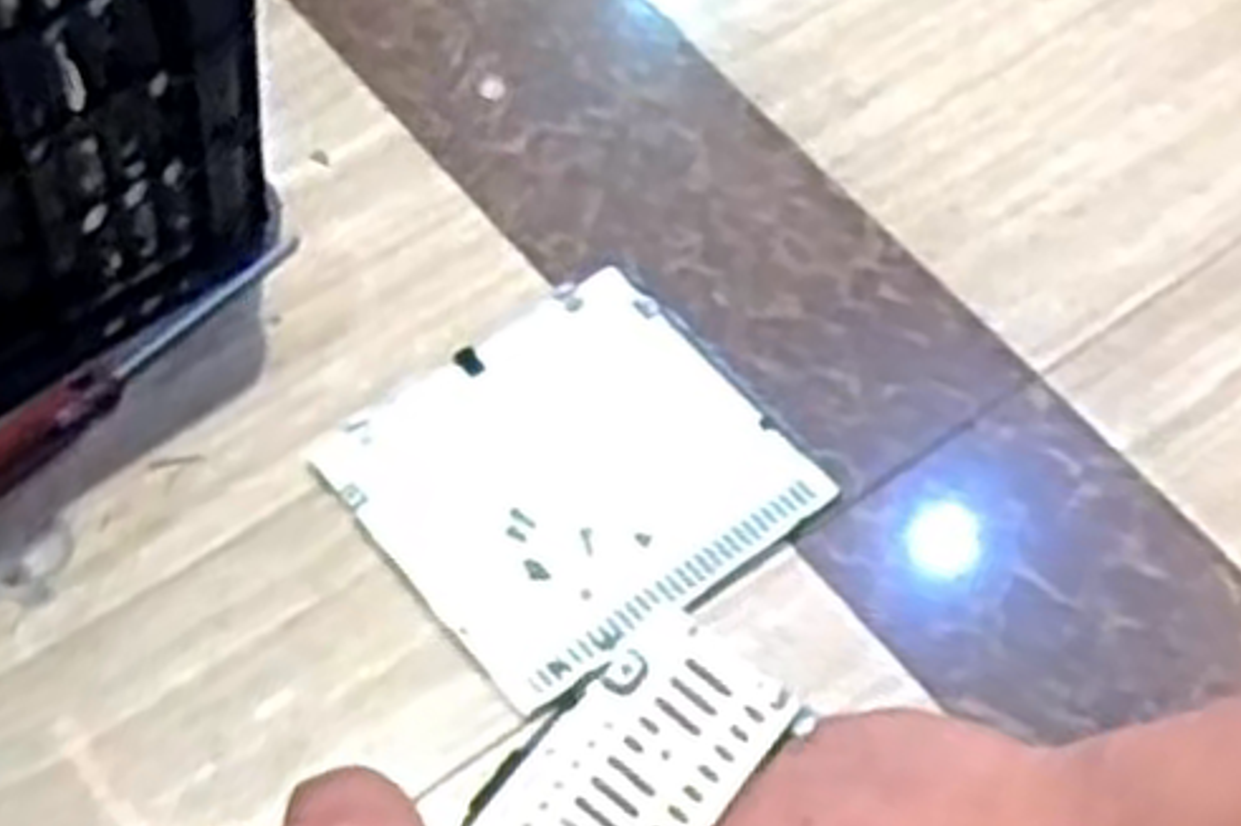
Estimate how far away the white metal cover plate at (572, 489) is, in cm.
81.3
